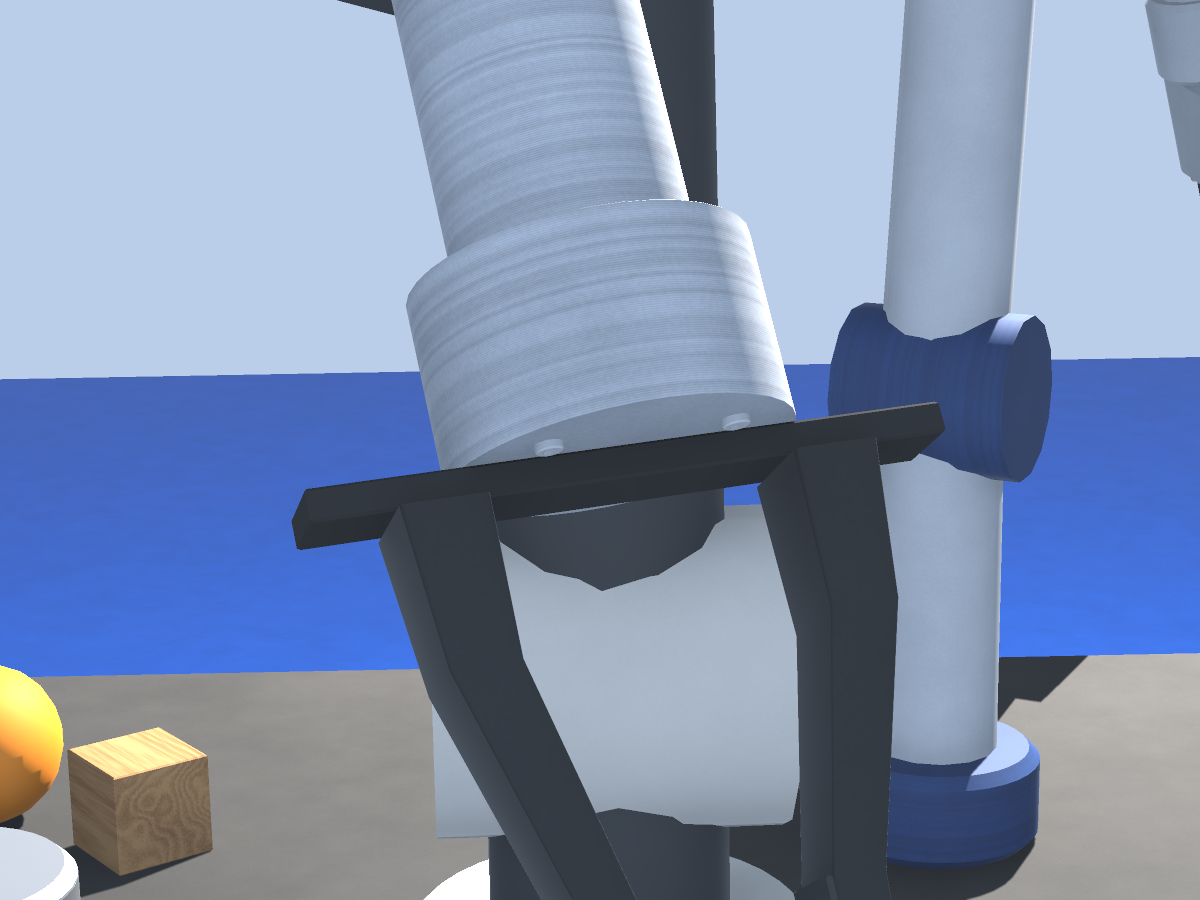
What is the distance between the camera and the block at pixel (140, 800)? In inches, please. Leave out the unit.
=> 35.3
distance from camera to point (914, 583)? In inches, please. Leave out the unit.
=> 34.8
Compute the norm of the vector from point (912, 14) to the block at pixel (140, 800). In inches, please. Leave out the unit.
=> 15.3
